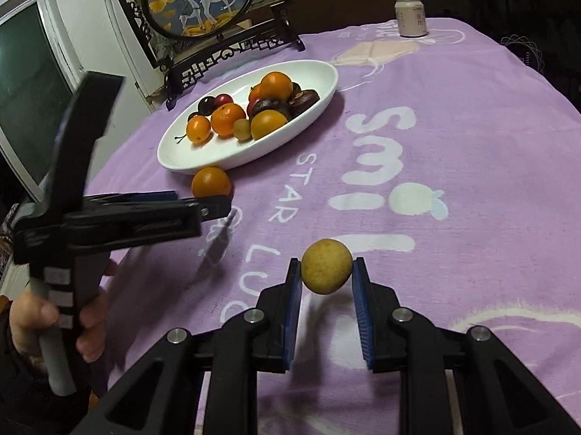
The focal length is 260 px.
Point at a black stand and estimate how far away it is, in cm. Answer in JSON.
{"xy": [201, 1], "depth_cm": 44.5}
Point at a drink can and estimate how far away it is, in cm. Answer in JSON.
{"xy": [412, 16], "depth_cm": 42.3}
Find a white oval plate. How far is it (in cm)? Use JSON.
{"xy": [184, 157], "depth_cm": 29.8}
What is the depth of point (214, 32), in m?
0.52
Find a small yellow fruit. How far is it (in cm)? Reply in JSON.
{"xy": [326, 266], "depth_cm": 11.0}
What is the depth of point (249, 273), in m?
0.17
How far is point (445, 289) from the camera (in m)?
0.12
